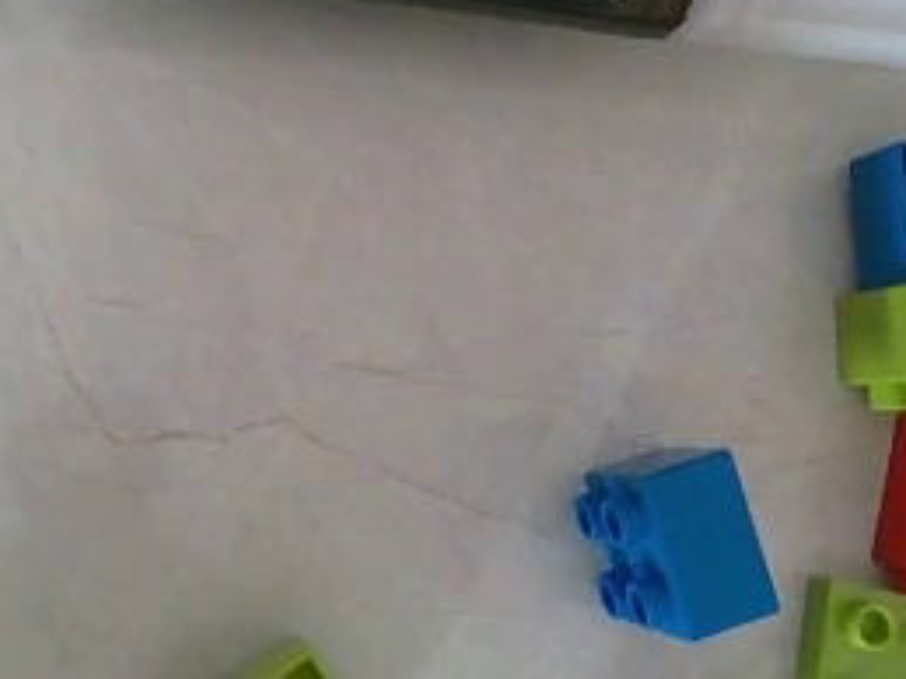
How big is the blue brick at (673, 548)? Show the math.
Real size ≈ 3.4 cm
Endpoints: (645, 457), (702, 637)
Apparent size = √((702 - 645)² + (637 - 457)²) = 189 px
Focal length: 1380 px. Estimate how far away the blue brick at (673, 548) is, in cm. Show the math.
Depth = focal length · real size / apparent size = 1380 · 3.4 / 189 = 24.8 cm
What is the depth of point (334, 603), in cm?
27.3
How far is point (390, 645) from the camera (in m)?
0.274
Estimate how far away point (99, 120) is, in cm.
28.4
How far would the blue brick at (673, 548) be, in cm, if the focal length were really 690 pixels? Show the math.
Depth = focal length · real size / apparent size = 690 · 3.4 / 189 = 12.4 cm
